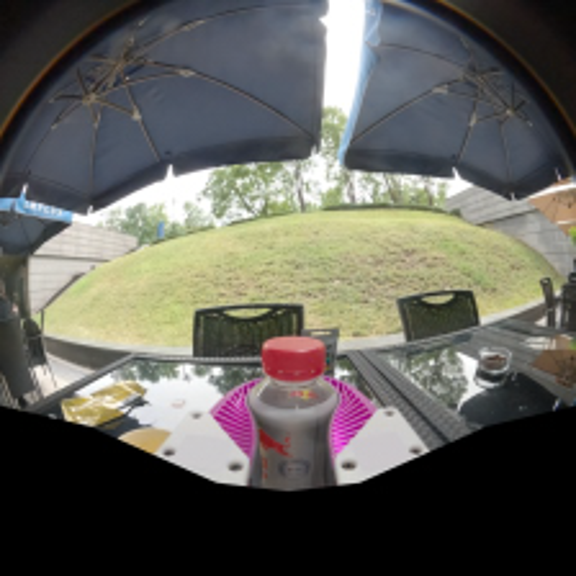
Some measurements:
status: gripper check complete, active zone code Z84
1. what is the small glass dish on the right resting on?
the small glass dish is on top of the dark, shiny table.
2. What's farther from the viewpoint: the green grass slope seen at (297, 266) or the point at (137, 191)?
green grass slope seen at (297, 266)
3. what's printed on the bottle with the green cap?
the bottle's cap is actually red, not green, and it has red markings and a small picture on it.
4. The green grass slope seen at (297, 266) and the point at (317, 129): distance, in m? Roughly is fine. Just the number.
2.5
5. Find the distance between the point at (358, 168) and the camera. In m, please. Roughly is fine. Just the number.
1.6
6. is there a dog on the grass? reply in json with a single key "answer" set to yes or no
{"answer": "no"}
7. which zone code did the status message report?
zone code Z84
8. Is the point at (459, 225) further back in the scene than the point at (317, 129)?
Yes
